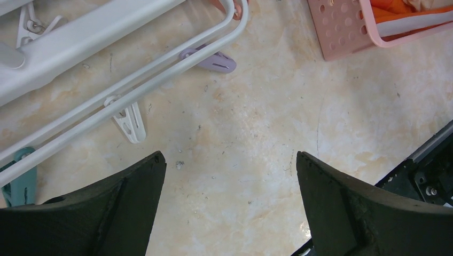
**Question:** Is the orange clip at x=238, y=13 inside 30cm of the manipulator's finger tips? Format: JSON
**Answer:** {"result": true}

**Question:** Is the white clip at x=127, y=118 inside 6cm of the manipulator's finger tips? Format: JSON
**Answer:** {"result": false}

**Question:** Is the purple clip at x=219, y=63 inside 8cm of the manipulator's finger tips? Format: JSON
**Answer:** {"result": false}

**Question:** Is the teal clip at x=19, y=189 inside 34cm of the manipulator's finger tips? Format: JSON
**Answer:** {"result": true}

